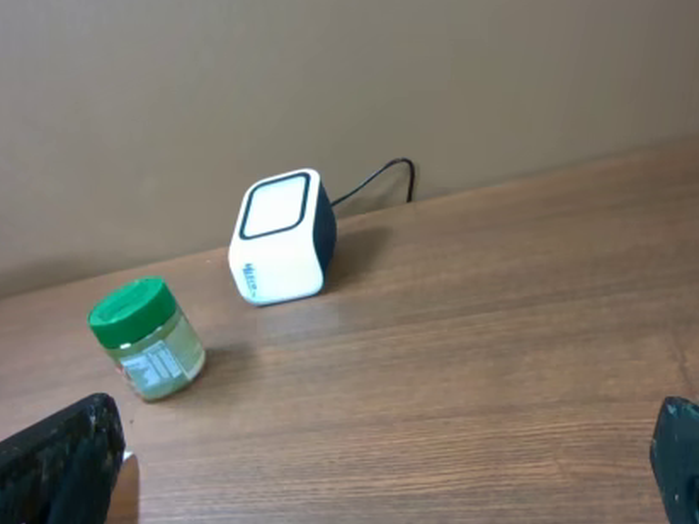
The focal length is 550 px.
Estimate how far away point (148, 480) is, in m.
0.37
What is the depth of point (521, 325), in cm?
39.5
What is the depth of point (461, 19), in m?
0.55
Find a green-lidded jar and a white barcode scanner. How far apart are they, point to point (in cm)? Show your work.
Green-lidded jar: pixel (142, 329), depth: about 42.8 cm
White barcode scanner: pixel (284, 228), depth: about 52.3 cm
Offset in the image plane: about 12.1 cm
Depth offset = 52.3 - 42.8 = 9.5 cm
Distance = sqrt(offset in the image plane^2 + depth offset^2) = sqrt(12.1^2 + 9.5^2) = 15.4 cm
